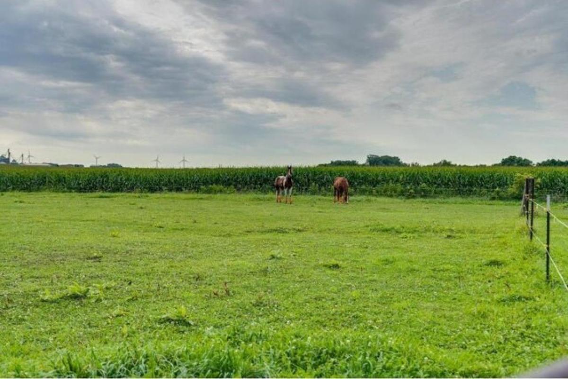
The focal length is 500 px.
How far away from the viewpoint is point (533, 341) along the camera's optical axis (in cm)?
523

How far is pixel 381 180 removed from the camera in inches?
1288

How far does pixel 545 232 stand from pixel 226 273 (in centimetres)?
943

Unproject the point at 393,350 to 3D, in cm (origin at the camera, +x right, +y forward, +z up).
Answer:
(104, 475, -153)

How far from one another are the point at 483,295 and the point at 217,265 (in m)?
4.53

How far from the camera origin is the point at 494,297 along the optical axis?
6.83 meters

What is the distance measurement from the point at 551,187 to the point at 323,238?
2215 centimetres

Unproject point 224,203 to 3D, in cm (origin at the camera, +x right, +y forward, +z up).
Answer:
(-290, 2422, -70)

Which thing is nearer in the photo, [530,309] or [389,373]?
[389,373]

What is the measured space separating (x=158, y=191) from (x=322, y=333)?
31210 millimetres

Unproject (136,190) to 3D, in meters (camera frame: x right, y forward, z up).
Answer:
(-10.24, 34.78, -0.08)

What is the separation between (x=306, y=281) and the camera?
7.84 metres

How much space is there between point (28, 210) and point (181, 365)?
17.4 m

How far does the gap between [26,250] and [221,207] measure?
11.9 m

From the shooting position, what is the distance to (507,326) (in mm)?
5664

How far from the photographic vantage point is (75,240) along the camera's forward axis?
38.9 ft

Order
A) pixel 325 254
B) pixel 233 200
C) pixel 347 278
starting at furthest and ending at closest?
pixel 233 200, pixel 325 254, pixel 347 278

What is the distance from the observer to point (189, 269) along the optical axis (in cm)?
875

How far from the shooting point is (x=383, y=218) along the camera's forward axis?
56.7ft

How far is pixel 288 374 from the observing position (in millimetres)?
4262

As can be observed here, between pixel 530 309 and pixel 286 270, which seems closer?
pixel 530 309

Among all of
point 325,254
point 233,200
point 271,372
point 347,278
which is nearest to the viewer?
point 271,372

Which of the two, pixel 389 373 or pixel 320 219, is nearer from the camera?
pixel 389 373
